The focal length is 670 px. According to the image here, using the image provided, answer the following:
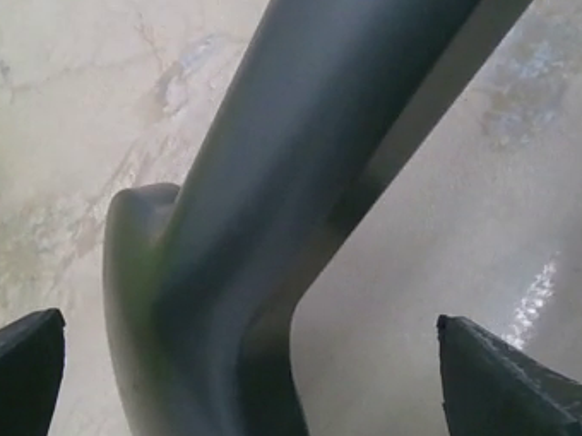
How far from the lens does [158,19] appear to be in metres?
0.355

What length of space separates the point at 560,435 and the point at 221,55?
27.5 centimetres

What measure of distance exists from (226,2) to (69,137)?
10.8 centimetres

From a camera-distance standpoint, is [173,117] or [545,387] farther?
[173,117]

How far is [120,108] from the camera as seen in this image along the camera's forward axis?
342 millimetres

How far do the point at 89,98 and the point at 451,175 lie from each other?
19.9 centimetres

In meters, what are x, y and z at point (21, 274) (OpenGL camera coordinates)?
(-0.133, -0.028, -0.328)

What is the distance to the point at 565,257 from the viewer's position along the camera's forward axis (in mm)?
233

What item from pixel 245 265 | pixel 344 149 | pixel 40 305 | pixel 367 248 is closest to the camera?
pixel 344 149

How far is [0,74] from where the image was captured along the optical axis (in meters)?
0.391

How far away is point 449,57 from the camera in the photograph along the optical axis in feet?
0.290

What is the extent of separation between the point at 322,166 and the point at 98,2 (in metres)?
0.322

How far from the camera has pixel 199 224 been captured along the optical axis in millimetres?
125

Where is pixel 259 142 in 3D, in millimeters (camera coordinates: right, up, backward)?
(-5, 12, -107)

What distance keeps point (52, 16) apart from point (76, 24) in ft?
0.075

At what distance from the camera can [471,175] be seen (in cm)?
25.7

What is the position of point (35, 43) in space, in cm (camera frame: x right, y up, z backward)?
(-15.0, 10.2, -38.9)

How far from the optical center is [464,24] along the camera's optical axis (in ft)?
0.279

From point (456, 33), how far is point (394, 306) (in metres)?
0.174

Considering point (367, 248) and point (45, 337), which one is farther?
point (367, 248)

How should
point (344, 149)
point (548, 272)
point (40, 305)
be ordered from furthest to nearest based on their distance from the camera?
point (40, 305) > point (548, 272) > point (344, 149)

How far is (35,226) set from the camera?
0.336m

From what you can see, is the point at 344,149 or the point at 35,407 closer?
the point at 344,149
